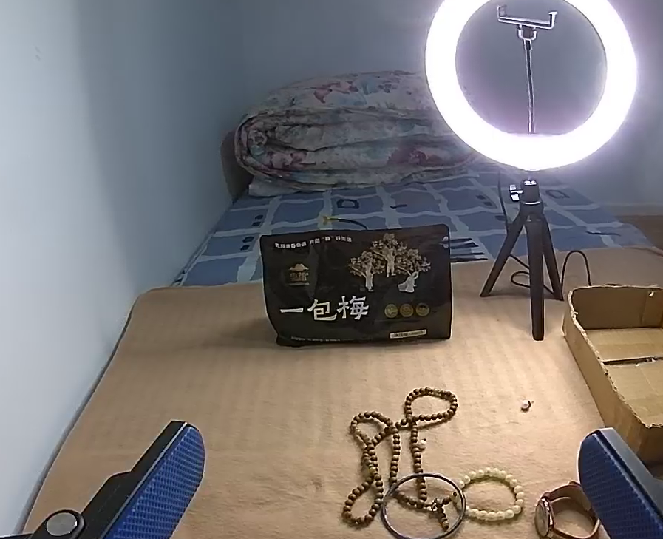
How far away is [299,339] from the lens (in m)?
0.589

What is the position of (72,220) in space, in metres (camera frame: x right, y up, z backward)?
(-0.358, 0.071, -0.553)

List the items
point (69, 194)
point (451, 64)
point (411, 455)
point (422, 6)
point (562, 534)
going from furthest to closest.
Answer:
point (422, 6) → point (69, 194) → point (451, 64) → point (411, 455) → point (562, 534)

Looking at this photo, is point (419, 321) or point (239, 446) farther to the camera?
point (419, 321)

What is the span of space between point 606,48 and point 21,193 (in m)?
0.707

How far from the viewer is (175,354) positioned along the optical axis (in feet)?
1.957

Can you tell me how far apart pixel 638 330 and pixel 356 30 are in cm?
145.4

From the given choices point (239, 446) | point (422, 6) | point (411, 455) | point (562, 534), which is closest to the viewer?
point (562, 534)

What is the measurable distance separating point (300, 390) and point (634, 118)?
194.5 cm

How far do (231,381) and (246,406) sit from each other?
0.052 metres

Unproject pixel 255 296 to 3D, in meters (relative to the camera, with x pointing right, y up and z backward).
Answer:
(-0.122, -0.042, -0.721)

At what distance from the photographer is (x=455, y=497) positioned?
344 mm

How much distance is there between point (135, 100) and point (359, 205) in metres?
0.619

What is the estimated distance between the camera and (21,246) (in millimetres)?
441

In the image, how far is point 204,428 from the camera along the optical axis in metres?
0.461

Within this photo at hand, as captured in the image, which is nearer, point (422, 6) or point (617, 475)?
point (617, 475)

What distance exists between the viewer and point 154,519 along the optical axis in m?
0.083

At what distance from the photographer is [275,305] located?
1.901ft

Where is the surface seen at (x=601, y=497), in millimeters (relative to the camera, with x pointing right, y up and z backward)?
(61, -52, -81)

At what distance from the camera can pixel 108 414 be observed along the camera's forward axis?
488 mm

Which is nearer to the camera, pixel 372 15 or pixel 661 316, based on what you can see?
pixel 661 316

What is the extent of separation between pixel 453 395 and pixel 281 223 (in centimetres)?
72.7

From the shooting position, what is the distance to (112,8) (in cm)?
61.9
